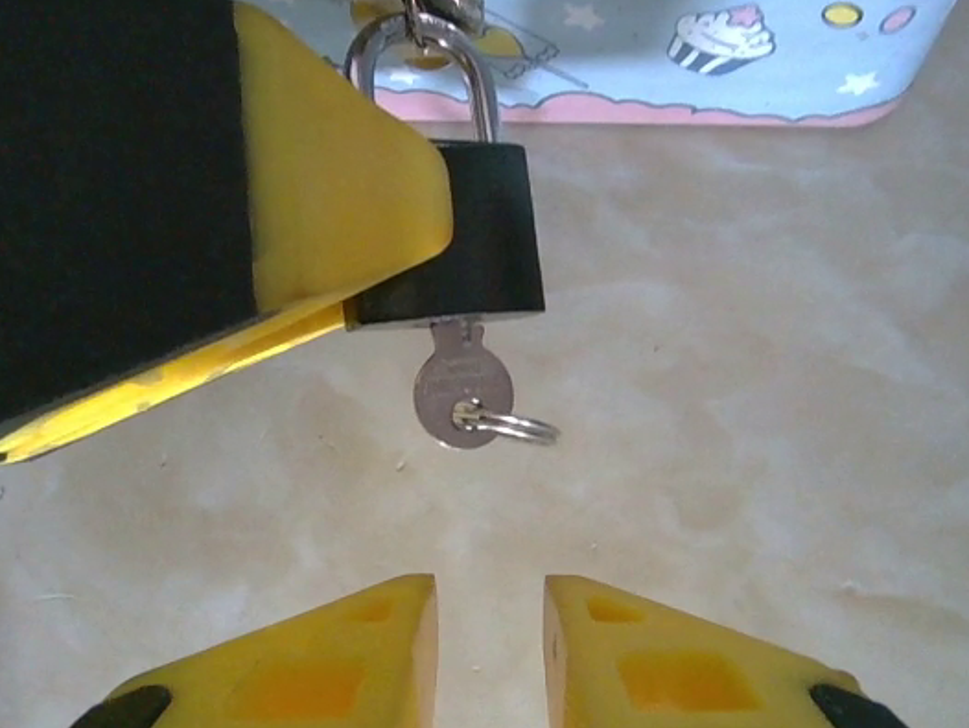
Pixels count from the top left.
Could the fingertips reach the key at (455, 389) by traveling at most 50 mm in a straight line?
yes

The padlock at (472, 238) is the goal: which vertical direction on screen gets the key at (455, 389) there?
up

